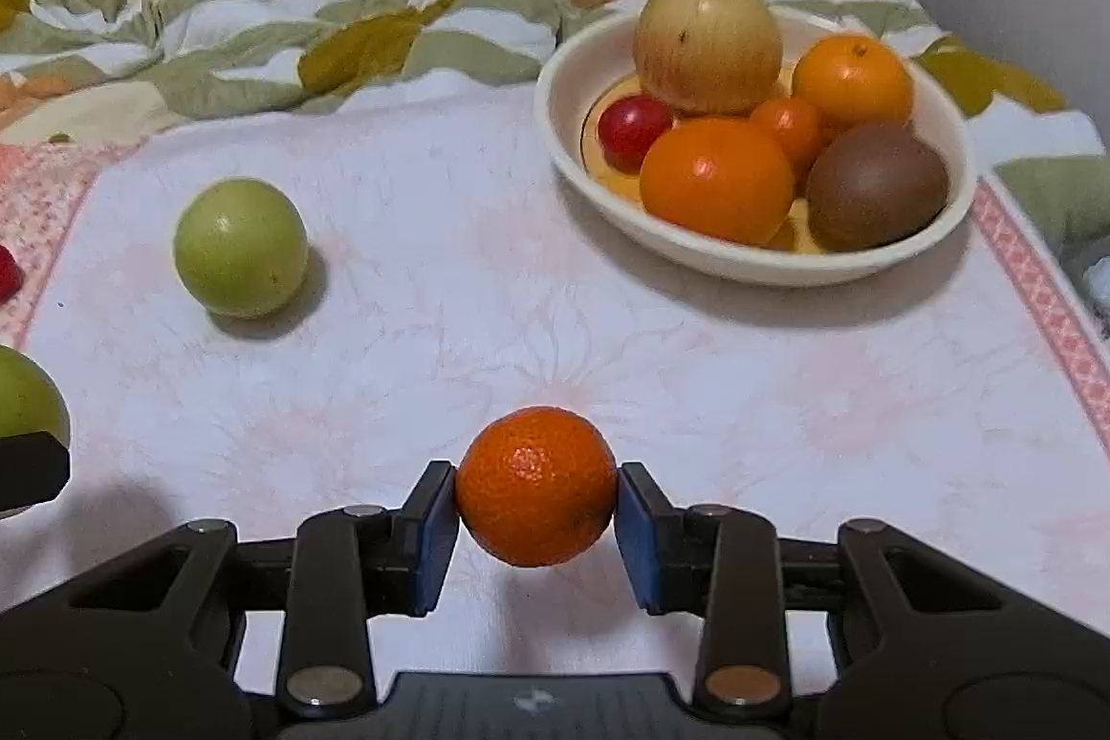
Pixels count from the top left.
If a background remover erased everything farther away than the nearer of the mandarin near (536, 485) and the red fruit near (632, 129), would the mandarin near (536, 485) be erased?
=> no
After a horizontal mirror of the image, is the loose green fruit near (242, 260) found to the left or right of the mandarin near (536, 485)?
=> right
Where should a highlight box go to cover the loose green fruit near (242, 260), right or left?
=> left
Moving the bowl near (751, 253) which way, left or right, would make it more off-centre in the picture?
=> right
